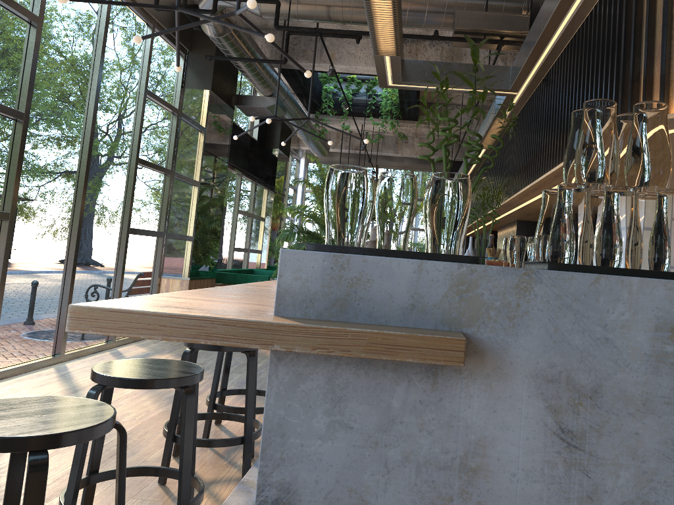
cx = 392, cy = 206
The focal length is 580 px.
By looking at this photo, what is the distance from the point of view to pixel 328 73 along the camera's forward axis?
21.0 ft

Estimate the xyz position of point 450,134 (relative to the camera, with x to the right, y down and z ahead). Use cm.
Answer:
(31, -39, 318)

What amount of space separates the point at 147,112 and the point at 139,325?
6.42 m

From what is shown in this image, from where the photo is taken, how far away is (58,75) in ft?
17.2

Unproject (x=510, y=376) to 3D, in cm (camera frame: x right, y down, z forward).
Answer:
(26, 37, 128)

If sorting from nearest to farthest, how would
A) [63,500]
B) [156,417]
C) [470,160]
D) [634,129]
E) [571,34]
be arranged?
[634,129] → [63,500] → [571,34] → [156,417] → [470,160]

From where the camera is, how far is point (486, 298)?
1.30 m

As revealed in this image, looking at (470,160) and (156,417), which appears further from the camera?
(470,160)

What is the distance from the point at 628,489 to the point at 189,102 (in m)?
7.54

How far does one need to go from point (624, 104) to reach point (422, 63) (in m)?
1.23

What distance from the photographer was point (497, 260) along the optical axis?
4108 mm

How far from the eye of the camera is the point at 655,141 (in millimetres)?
1359

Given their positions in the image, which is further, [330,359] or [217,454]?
[217,454]

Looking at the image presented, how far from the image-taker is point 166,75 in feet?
24.3

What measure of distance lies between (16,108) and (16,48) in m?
0.47

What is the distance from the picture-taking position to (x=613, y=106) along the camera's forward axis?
55.1 inches

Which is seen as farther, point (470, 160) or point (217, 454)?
point (470, 160)

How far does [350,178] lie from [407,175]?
15 centimetres

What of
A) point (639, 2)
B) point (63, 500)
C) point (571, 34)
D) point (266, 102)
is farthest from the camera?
point (266, 102)

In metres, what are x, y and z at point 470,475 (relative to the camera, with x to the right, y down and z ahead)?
(0.17, 0.58, 1.26)

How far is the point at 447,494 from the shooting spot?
1258 mm

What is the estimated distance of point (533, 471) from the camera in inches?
49.5

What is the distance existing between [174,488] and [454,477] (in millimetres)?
2160
